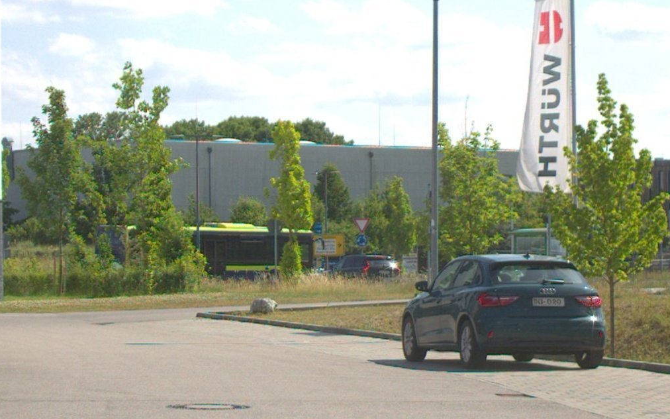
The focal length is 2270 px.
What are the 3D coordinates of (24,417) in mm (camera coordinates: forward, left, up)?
(19271, 2646, -1764)

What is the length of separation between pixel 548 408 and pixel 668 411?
42.7 inches

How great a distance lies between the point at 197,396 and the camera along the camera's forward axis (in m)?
21.7

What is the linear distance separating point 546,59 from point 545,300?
18.6 meters

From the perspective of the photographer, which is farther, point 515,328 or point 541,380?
point 515,328

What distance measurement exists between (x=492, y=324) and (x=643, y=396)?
5.14 metres

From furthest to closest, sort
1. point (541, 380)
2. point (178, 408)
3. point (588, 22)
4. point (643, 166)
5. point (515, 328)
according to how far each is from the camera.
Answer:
point (588, 22)
point (643, 166)
point (515, 328)
point (541, 380)
point (178, 408)

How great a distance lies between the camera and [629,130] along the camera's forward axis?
4066 cm

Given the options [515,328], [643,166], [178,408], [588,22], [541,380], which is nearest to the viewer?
[178,408]

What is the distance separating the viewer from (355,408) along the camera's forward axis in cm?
2048

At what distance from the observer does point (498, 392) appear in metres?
22.6

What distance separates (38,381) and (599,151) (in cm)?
1900

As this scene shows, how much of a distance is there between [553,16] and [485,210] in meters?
4.16

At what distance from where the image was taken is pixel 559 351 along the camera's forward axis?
91.8ft

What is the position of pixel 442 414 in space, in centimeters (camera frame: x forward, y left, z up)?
(1997, -95, -179)

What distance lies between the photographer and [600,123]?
132ft

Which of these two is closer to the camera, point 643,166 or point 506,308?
point 506,308

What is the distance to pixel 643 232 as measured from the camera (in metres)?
40.6

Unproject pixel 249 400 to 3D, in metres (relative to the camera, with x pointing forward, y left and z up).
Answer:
(21.25, 0.80, -1.78)

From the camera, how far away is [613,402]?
70.9ft

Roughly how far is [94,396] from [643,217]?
790 inches

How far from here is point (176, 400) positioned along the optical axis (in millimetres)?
21108
